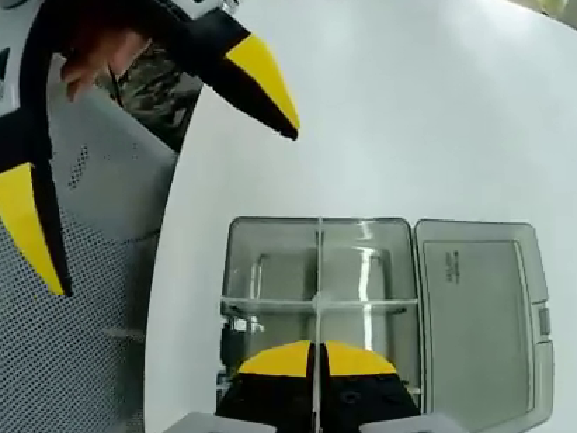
Q: Let me know how far beyond pixel 127,165 pixel 447,97 sits along the viewing direction. Tell me briefly.
A: 1.9 inches.
Q: From this vantage point, how far off is pixel 232,331? Tell me briefly.
A: About 6.6 inches.
Q: What's the depth to pixel 155,184? Tell me briefly.
A: Estimated at 10.5 inches.
